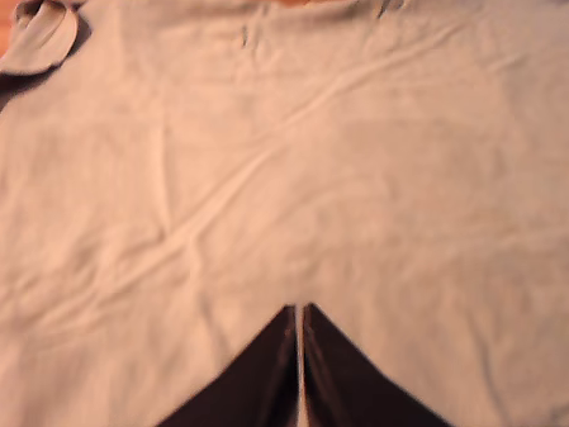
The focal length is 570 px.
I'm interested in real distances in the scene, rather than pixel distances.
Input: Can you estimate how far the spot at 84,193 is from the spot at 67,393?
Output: Best guess: 123 millimetres.
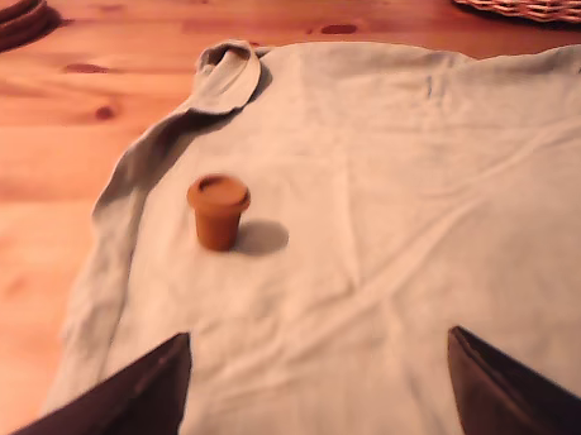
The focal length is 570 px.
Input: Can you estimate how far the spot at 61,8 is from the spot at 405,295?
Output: Best guess: 506 millimetres.
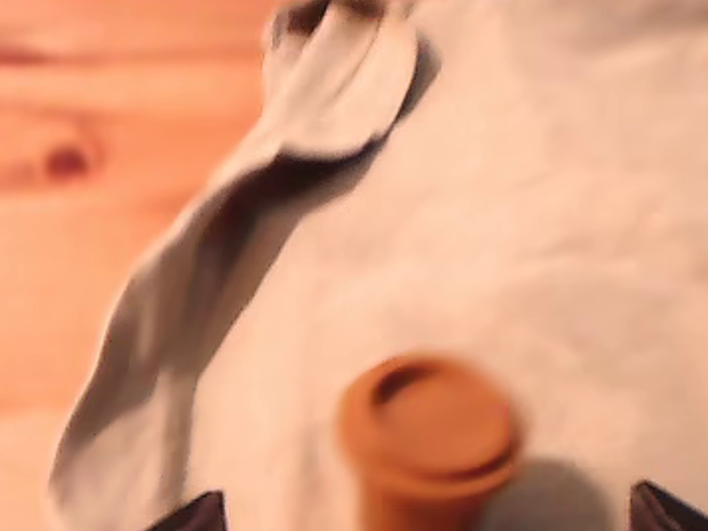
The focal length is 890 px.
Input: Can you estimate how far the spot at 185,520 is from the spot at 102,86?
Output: Best guess: 231 millimetres.
